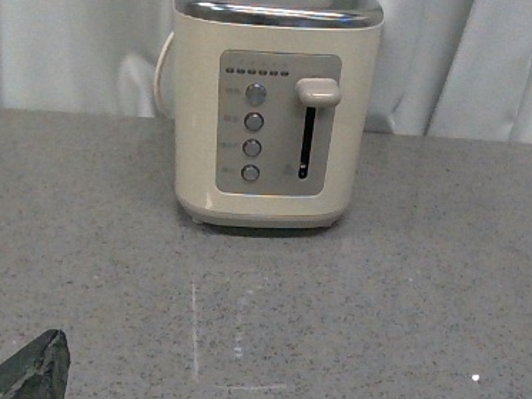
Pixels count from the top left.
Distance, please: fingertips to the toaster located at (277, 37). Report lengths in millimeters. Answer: Around 331 mm, I'd say.
